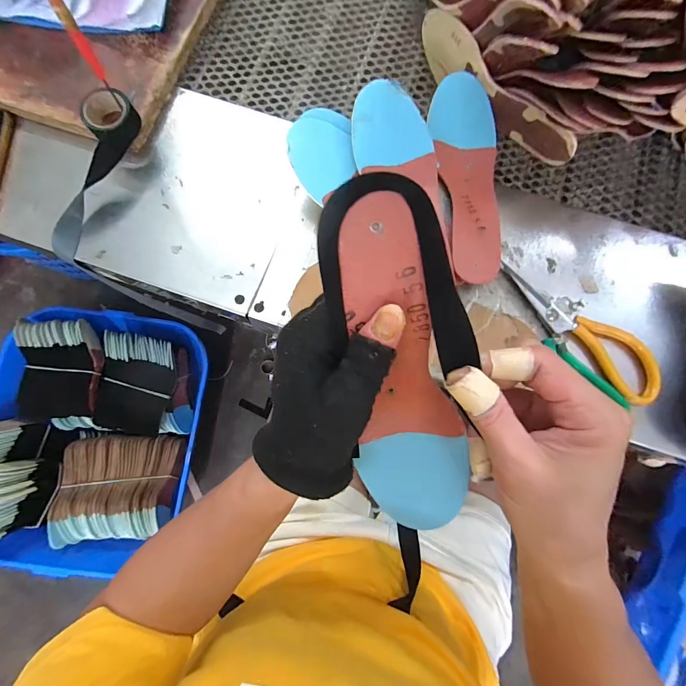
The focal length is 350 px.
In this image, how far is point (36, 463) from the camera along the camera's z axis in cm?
82.0

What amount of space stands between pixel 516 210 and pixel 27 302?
1423mm

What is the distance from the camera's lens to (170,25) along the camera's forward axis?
1.339ft

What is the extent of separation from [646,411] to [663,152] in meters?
0.317

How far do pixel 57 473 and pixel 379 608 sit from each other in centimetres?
92.9

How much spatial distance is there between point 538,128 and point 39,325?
1061mm

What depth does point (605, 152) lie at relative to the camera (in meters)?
0.430

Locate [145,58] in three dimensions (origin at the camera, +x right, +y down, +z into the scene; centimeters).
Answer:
(-22.5, -32.5, 39.4)

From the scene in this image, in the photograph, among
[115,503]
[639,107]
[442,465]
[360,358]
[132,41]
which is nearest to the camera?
[360,358]

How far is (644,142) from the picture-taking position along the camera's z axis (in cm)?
42.4

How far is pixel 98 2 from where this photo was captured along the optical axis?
39.1 centimetres

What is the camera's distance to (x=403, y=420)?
22.7 cm

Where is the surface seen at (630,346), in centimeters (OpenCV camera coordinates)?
(28.4, 0.3, 34.0)

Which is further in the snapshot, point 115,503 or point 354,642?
point 115,503

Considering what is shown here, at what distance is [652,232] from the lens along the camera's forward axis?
385 mm

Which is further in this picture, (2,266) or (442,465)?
(2,266)

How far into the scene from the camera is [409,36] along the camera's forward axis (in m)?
0.457

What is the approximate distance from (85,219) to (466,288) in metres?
0.415

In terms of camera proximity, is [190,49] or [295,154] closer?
[295,154]

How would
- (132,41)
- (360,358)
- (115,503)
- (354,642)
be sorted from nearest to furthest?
(360,358) → (354,642) → (132,41) → (115,503)

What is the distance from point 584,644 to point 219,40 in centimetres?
68.9

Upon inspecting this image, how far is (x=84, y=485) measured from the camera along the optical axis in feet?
2.765

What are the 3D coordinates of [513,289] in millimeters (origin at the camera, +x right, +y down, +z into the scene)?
(178, -56, 360)
